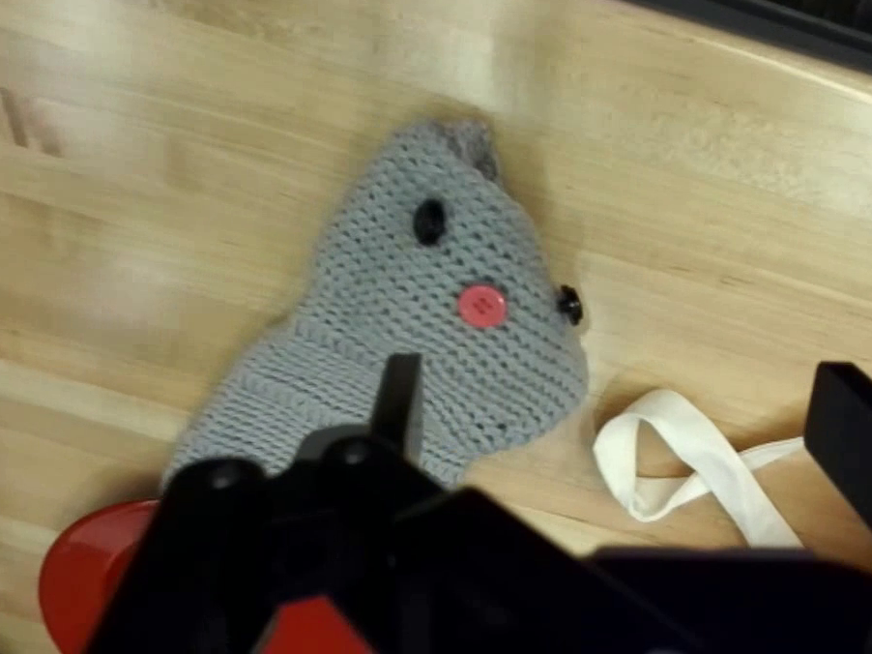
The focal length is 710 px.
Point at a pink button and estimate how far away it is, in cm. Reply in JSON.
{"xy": [481, 302], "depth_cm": 27.7}
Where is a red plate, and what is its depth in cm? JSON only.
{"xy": [95, 546], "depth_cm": 42.3}
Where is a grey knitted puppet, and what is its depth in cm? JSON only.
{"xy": [434, 287], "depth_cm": 28.4}
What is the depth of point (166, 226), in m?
0.339
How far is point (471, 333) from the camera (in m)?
0.290
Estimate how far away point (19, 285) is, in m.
0.366
